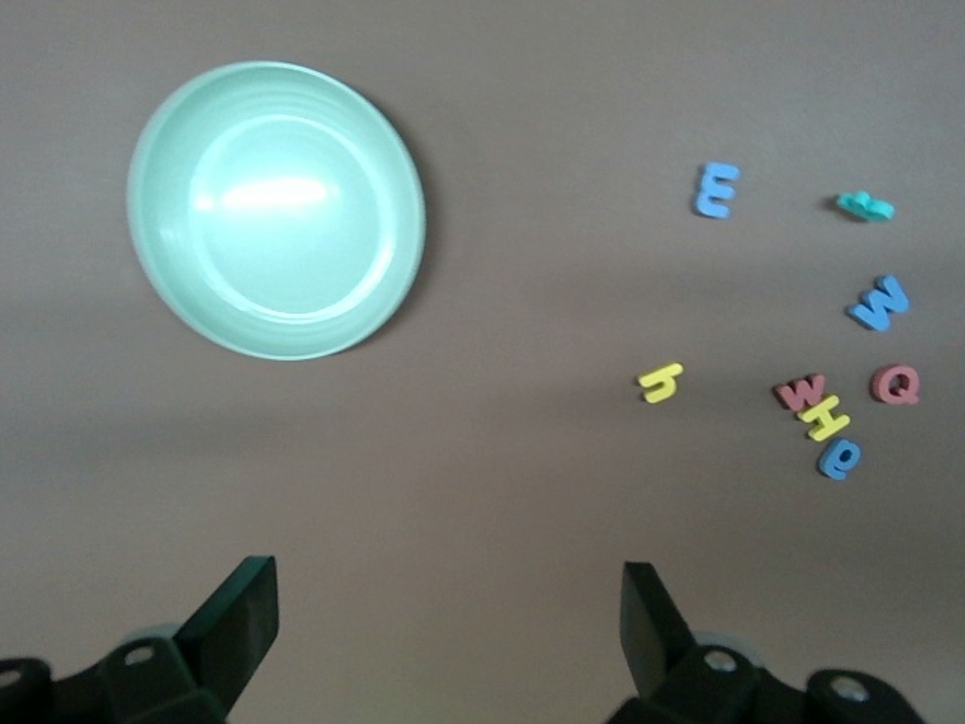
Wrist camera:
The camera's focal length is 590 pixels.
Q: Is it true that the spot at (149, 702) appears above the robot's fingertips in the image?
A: no
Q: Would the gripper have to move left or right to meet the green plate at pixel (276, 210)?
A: left
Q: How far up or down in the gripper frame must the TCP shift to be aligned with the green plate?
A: 15.3 centimetres up
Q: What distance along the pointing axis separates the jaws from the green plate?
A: ~27.0 centimetres
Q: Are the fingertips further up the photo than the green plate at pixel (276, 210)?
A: no
